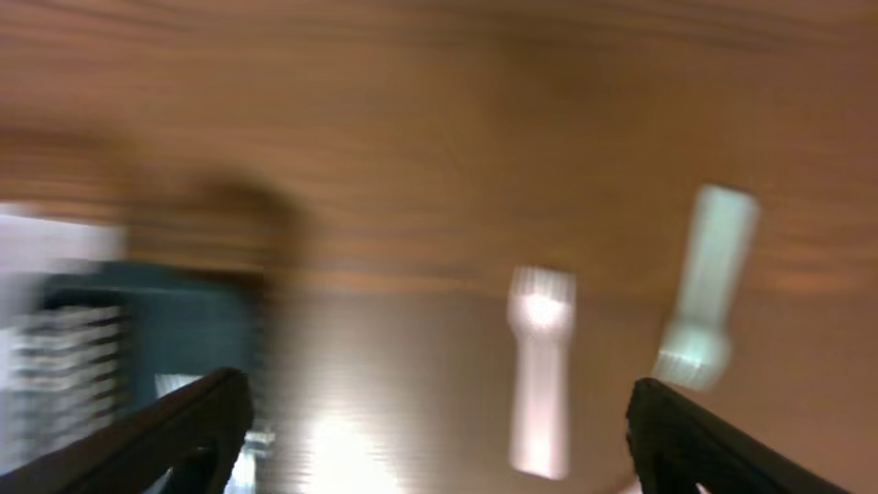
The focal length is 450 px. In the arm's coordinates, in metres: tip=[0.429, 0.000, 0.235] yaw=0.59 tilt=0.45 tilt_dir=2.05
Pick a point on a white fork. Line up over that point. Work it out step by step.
White fork: at (543, 287)
Going straight down, the gripper lands at: (419, 298)
Error right in the image ≈ 0.097 m
Error up in the image ≈ 0.008 m
Image right, in the arm's axes = (cos(yaw), sin(yaw)) = (cos(0.59), sin(0.59)) = (0.831, 0.556)
Image up, in the arm's axes = (-sin(yaw), cos(yaw)) = (-0.556, 0.831)
Move = error right · image right + error up · image up = 0.097 · (0.831, 0.556) + 0.008 · (-0.556, 0.831) = (0.076, 0.061) m
Target = tip + move = (0.429, 0.000) + (0.076, 0.061) = (0.505, 0.061) m
Length of the move = √(0.076² + 0.061²) = 0.097 m
Lined up already (within 0.02 m)? 0.097 ≥ 0.02, so no
